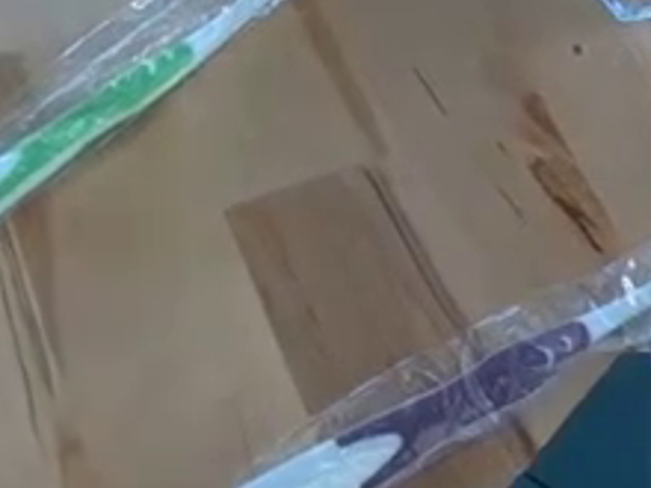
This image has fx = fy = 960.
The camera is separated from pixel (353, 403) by 213 millimeters.
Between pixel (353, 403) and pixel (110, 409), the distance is 49 millimeters.
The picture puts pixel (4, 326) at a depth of 226 millimeters.
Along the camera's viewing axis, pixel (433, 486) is 203 millimeters out.
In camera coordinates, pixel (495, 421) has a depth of 202 millimeters.
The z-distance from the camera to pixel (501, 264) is 227 millimeters.
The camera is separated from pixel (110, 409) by 215 millimeters.
